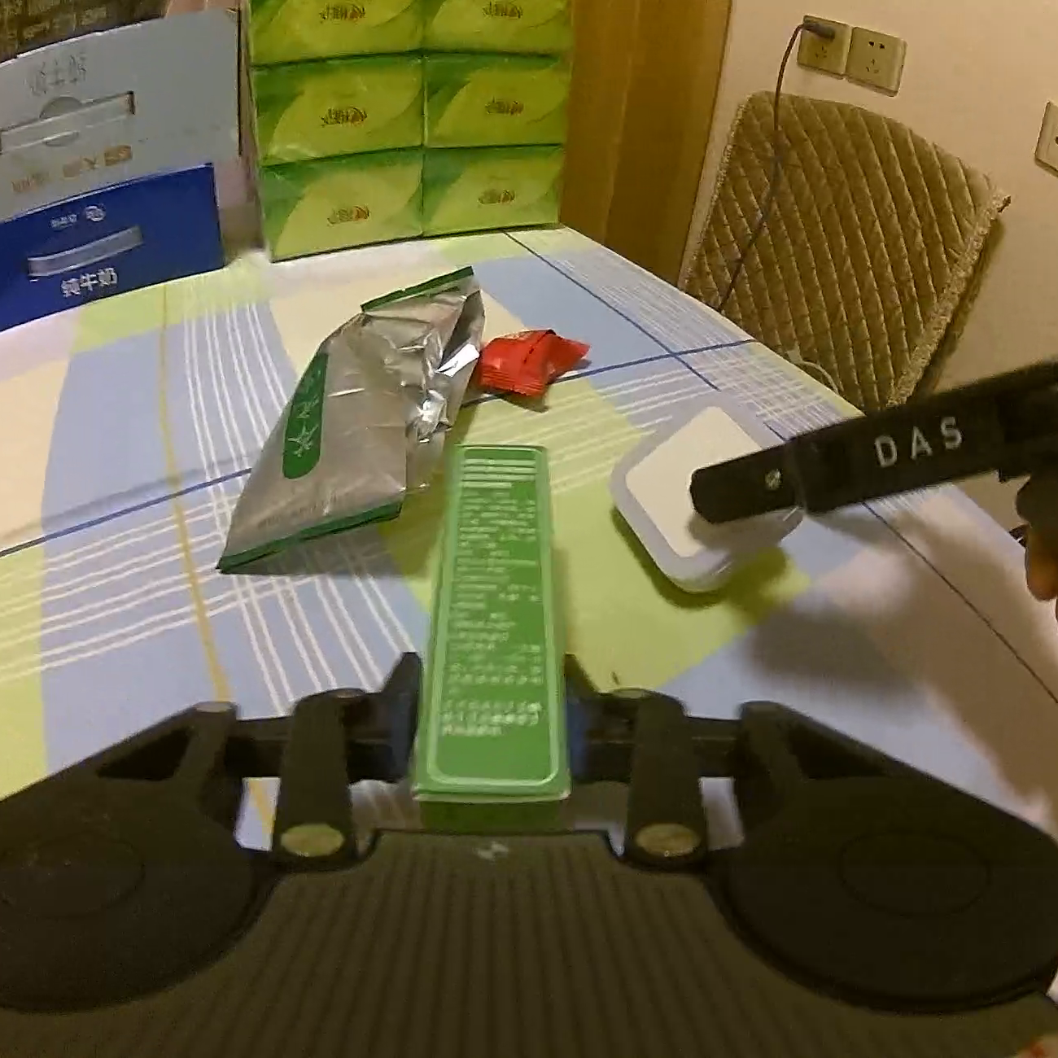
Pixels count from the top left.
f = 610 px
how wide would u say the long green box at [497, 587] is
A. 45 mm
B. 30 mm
B
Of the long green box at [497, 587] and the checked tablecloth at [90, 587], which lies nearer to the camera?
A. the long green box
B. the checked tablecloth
A
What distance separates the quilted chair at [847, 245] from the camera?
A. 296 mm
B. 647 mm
B
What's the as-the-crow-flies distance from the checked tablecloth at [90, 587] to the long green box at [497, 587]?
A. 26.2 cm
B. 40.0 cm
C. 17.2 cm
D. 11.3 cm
C
